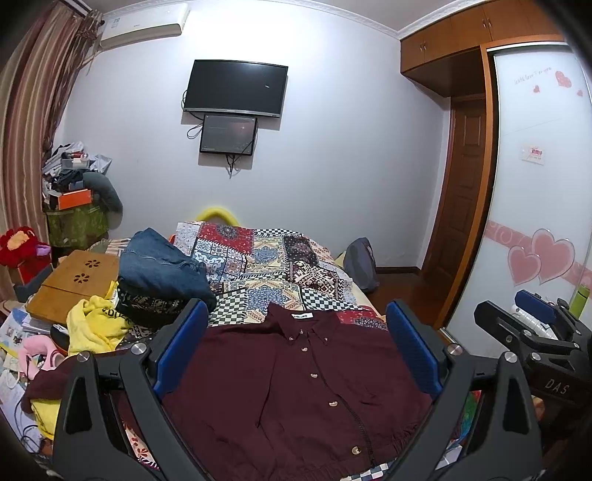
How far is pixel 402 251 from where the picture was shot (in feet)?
7.429

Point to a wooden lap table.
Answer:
(70, 285)

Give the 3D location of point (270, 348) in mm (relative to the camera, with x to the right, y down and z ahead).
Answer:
(-56, 228, 437)

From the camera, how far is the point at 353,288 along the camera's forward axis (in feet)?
3.045

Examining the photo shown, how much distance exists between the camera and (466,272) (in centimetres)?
110.2

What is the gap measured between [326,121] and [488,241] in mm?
1456

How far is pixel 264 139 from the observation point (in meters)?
1.593

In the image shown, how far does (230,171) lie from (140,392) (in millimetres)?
1723

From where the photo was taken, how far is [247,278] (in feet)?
2.690

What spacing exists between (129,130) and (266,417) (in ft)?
6.496

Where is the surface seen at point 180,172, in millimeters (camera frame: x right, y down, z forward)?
(-878, -507, 1516)

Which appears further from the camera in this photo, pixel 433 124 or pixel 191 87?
pixel 433 124

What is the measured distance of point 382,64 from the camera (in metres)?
1.550

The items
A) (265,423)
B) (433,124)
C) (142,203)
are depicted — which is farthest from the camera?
(433,124)

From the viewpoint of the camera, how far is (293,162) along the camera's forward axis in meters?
1.704

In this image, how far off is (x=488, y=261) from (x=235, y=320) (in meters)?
1.335

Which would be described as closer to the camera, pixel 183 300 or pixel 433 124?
pixel 183 300

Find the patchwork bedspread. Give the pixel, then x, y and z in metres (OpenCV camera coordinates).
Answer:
(266, 266), at (-0.116, 0.108, 0.880)

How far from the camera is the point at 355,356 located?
0.461m

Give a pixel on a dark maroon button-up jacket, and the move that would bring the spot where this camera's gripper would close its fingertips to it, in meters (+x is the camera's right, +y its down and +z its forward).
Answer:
(296, 389), offset (0.000, 0.212, 0.187)

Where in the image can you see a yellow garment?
(93, 326)
